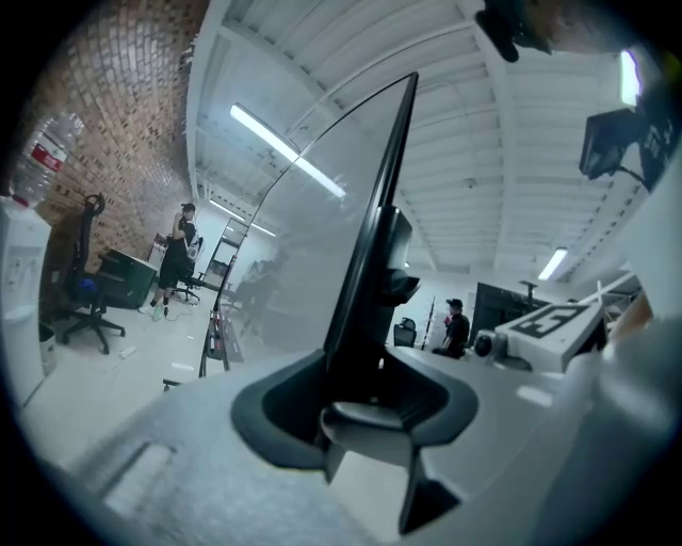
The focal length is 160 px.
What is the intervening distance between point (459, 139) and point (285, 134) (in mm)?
1758

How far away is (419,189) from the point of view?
1.771m

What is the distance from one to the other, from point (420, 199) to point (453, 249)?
4.527ft

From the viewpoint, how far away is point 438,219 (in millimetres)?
2131

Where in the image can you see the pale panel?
(303, 246)

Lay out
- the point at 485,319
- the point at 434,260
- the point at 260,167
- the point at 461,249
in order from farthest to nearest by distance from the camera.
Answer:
the point at 434,260
the point at 461,249
the point at 260,167
the point at 485,319

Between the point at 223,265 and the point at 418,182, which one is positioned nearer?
the point at 418,182

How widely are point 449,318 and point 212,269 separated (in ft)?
17.696

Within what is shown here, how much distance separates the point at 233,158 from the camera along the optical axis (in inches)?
79.14

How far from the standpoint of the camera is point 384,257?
0.091 m

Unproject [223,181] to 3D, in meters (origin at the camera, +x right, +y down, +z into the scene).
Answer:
(-2.568, -1.892, 2.631)

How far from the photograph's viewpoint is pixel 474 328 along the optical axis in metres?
1.136

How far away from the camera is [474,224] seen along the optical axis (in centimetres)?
189.4

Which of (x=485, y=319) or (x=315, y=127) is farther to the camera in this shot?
(x=315, y=127)

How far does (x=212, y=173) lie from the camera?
95.88 inches

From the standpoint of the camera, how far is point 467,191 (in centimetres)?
148.5

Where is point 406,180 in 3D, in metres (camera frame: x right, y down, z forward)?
(0.746, -1.103, 1.722)

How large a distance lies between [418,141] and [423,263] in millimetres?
2825
